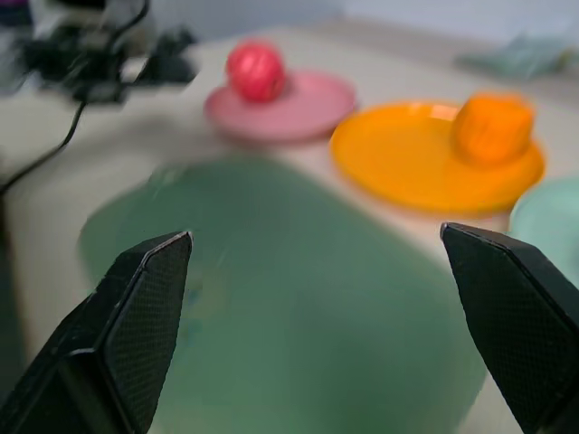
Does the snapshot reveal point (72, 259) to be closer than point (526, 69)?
Yes

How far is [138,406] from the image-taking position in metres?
0.065

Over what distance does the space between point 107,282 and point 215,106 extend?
0.438 metres

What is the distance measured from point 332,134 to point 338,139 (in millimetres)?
30

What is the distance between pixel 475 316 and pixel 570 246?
247 millimetres

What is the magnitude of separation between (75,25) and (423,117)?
14.07 inches

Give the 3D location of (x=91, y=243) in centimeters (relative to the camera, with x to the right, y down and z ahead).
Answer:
(-16.8, 2.3, 30.9)

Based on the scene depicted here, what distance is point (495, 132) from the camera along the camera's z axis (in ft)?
1.093

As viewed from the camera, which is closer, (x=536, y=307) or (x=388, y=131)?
(x=536, y=307)

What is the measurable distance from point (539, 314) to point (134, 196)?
352 mm

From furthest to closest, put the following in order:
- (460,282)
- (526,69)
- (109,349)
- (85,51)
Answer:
(526,69) → (85,51) → (460,282) → (109,349)

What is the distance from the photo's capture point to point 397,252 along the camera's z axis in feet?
0.915

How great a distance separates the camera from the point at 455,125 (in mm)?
375

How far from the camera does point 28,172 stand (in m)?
0.399

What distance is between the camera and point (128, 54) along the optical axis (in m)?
0.287

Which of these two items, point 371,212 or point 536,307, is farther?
point 371,212

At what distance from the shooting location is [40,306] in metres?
0.266

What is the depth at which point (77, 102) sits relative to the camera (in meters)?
0.279

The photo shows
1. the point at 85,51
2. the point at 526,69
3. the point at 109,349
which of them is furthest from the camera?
the point at 526,69

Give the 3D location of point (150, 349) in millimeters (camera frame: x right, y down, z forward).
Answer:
(-26, 26, 70)

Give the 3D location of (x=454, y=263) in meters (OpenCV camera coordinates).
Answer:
(0.045, 0.012, 0.094)

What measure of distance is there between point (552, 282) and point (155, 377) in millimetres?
79

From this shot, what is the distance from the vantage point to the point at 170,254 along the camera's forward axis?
0.278ft
